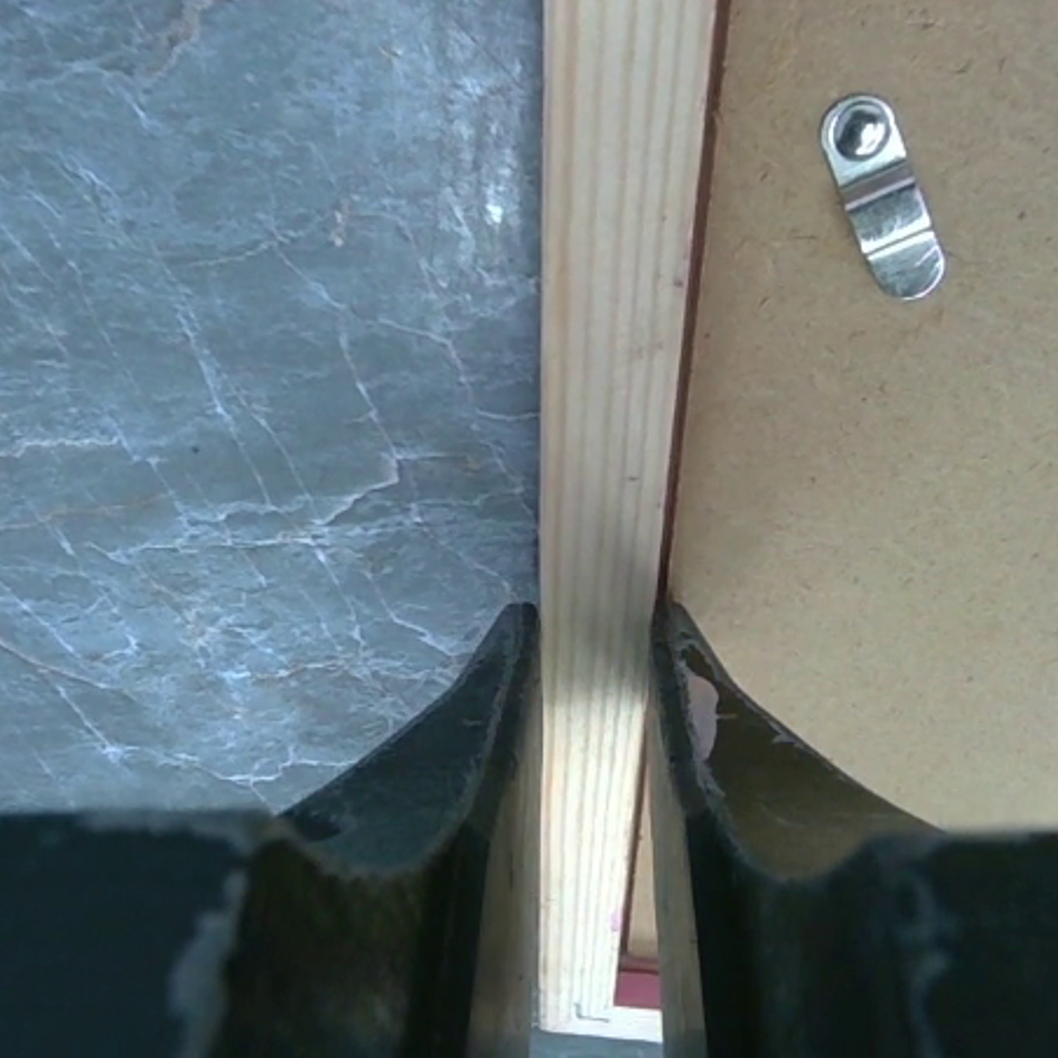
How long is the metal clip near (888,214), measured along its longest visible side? 2.6 cm
